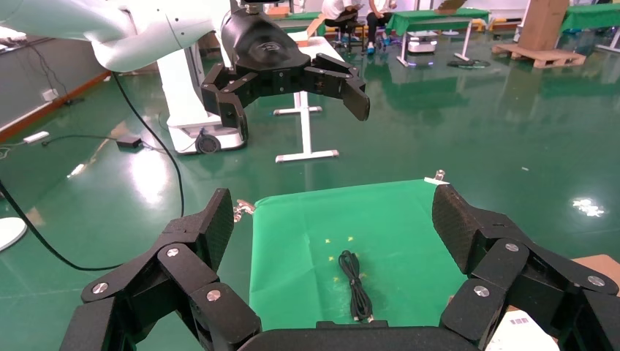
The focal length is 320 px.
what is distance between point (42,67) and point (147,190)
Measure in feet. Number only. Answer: 6.2
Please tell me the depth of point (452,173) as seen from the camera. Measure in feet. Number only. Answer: 3.8
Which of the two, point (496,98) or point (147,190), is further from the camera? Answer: point (496,98)
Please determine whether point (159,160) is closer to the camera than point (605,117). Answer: yes
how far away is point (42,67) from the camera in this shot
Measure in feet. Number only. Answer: 7.3
